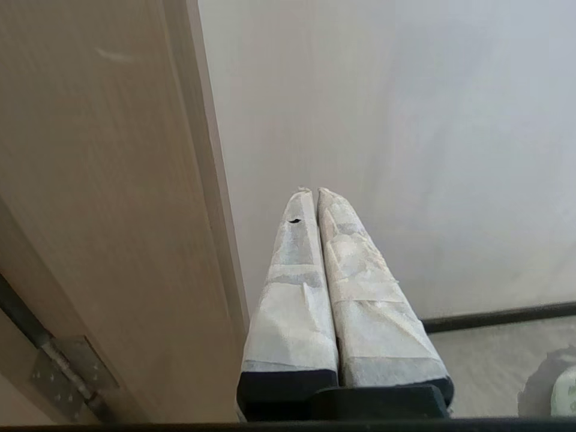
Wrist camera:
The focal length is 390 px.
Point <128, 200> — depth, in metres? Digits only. 0.367
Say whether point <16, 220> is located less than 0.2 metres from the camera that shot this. No
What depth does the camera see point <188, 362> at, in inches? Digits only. 22.0
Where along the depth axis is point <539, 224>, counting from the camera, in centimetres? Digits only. 70.8
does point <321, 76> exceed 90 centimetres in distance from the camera No
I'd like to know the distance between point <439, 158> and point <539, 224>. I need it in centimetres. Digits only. 27.9
